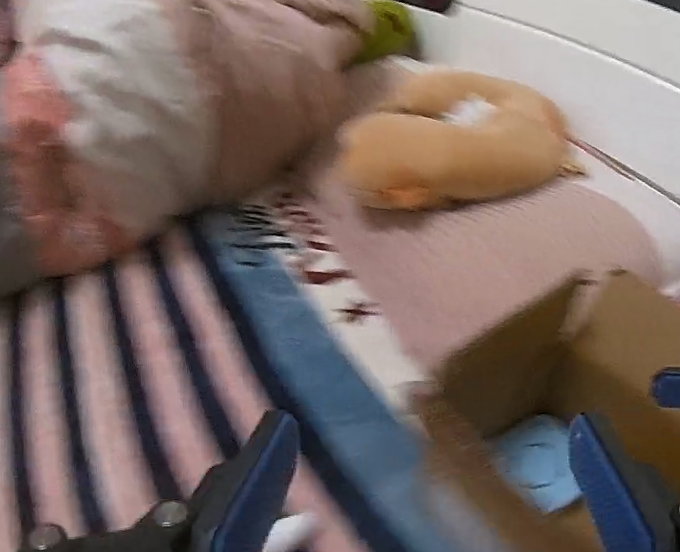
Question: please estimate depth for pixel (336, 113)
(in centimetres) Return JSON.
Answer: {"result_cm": 64.3}

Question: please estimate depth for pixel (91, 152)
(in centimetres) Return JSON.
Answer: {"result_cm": 45.7}

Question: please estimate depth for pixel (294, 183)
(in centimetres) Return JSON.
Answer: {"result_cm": 70.7}

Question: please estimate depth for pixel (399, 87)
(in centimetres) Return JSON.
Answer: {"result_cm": 72.6}

